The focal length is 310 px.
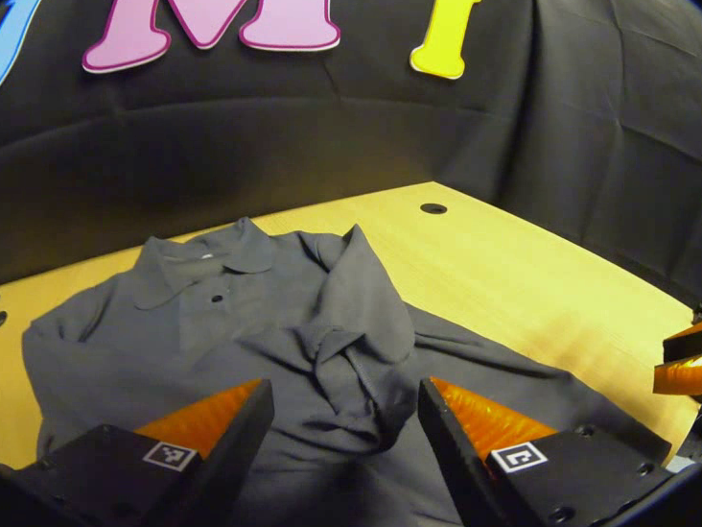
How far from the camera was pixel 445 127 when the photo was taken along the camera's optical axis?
562 millimetres

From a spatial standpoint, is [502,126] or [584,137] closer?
[584,137]

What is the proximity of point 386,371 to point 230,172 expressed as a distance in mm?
389

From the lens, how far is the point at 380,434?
17.8 cm

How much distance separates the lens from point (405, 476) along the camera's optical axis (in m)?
0.150

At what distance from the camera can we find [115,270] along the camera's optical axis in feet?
1.251

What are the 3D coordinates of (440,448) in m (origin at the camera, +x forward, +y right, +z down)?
(0.098, 0.036, 0.084)

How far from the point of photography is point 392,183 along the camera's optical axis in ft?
2.003

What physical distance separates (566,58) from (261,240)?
68.7 cm

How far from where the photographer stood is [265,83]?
0.339 m

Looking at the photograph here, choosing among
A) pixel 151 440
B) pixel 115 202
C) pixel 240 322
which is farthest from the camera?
pixel 115 202

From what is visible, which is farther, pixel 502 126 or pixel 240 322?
pixel 502 126

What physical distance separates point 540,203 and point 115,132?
0.780 metres

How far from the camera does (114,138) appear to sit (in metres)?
0.289

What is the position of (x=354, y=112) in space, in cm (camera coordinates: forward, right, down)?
(44.5, 0.6, -27.8)

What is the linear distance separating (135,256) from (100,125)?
249mm

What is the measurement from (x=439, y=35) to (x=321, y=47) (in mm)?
240

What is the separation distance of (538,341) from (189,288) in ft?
1.329

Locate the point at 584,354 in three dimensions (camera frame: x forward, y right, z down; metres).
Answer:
(0.240, 0.245, 0.113)

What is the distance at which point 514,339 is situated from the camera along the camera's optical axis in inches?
10.64

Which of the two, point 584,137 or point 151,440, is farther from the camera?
point 584,137

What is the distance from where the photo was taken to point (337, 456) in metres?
0.169

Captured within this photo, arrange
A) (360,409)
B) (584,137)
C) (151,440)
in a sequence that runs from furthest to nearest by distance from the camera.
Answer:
(584,137), (360,409), (151,440)
